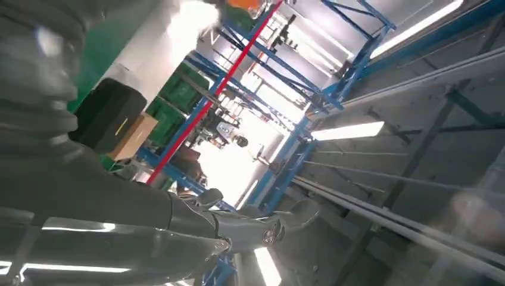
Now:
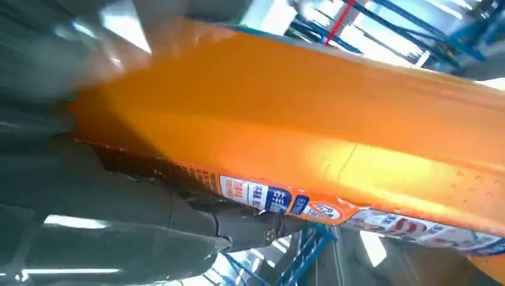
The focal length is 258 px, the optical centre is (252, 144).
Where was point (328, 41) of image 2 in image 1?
[226, 81]
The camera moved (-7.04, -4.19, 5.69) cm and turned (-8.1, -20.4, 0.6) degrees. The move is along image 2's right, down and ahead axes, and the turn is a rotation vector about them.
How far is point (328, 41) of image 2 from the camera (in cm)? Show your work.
Match in image 1: (226, 81)
Lens distortion: small
With the camera's turn undone = (226, 81) rotated by (8.1, 20.4, -0.6) degrees = (320, 38)
Parallax in x = 320 − 328 = -8 px, too small to triangulate
Depth ≈ 228.0 cm
